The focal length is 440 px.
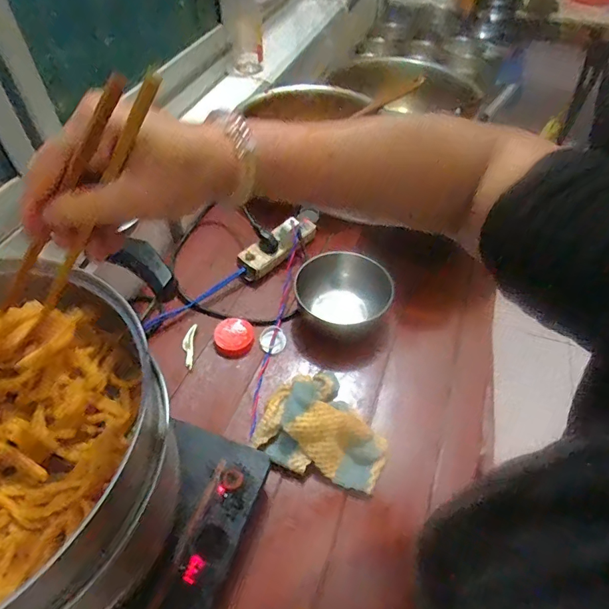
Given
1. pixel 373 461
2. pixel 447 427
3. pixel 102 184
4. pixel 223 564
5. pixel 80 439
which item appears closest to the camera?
pixel 102 184

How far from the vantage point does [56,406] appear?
1.132ft

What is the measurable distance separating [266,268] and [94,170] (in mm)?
567

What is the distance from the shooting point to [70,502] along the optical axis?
0.997ft

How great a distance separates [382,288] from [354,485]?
1.075 ft

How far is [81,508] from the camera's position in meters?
0.304

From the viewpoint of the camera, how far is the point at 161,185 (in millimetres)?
241

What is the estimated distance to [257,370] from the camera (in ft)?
2.246

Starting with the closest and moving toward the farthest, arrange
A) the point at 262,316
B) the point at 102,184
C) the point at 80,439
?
the point at 102,184 → the point at 80,439 → the point at 262,316

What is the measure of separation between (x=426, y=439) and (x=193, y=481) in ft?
1.154

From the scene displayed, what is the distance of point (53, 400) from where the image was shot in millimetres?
346

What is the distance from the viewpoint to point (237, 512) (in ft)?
1.655

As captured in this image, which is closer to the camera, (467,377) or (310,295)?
(467,377)

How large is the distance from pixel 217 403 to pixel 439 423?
0.345 meters

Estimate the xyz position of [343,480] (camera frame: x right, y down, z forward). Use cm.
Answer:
(5.0, 22.5, 55.8)

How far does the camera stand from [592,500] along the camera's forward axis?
10.87 inches

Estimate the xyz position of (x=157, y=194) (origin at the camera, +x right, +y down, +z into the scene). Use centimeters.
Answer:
(-8.2, -6.2, 24.4)

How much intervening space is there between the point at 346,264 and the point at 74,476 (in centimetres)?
52.0

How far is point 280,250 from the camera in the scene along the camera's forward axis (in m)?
0.818

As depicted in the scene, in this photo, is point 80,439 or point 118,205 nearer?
point 118,205

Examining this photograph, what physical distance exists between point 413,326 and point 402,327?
18 mm

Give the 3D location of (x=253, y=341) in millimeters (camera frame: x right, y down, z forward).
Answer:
(-82, 60, 703)
